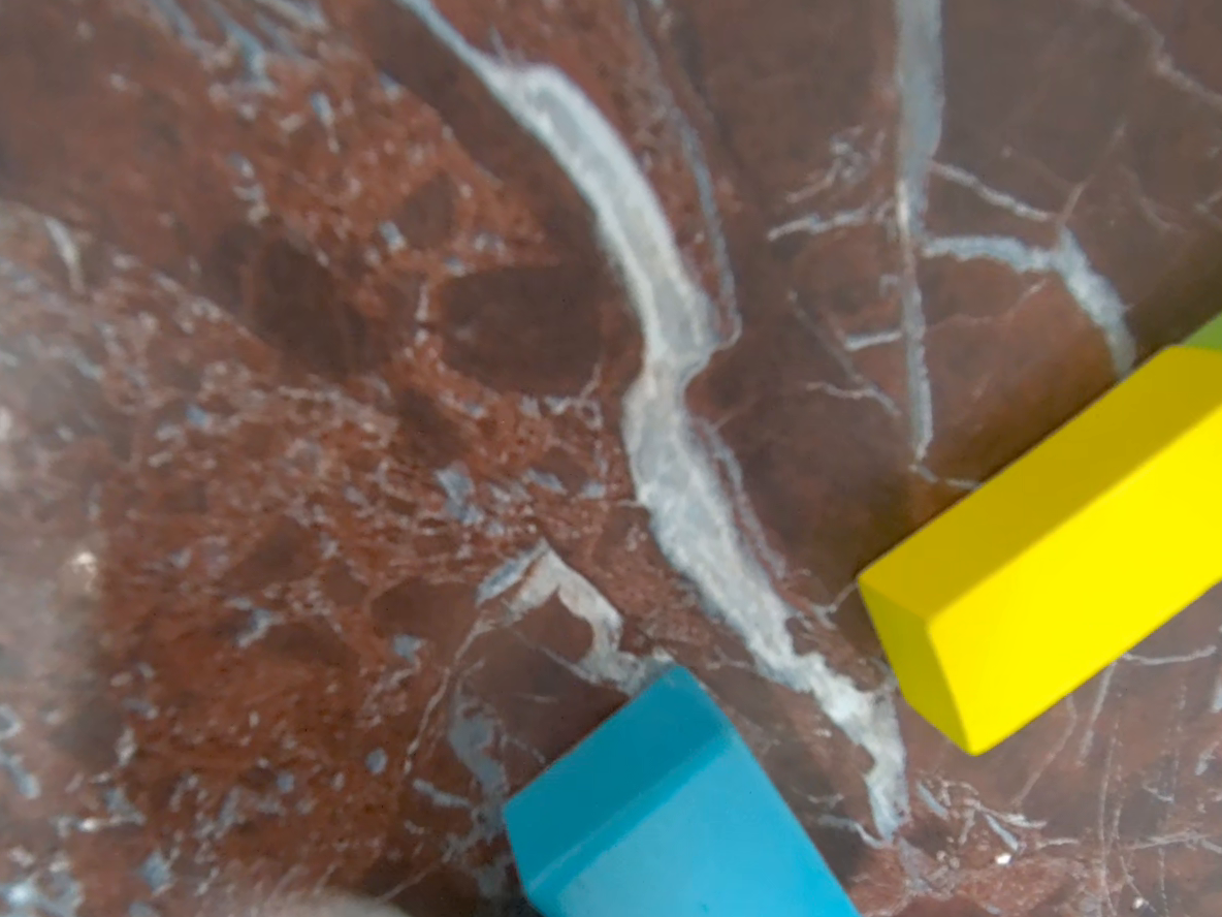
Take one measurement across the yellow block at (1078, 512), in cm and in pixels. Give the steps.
True size ≈ 2.7 cm
Opposite edges: (1032, 449), (1161, 625)
Size in the image = √((1161 − 1032)² + (625 − 449)²) = 218 px
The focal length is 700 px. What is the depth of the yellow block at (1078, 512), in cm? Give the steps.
Depth = focal length × true size / size in the image = 700 × 2.7 / 218 = 8.7 cm
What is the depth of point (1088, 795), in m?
0.122
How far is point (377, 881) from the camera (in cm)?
9.0
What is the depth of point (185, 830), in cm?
8.0
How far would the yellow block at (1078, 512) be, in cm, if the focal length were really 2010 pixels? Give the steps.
Depth = focal length × true size / size in the image = 2010 × 2.7 / 218 = 24.9 cm
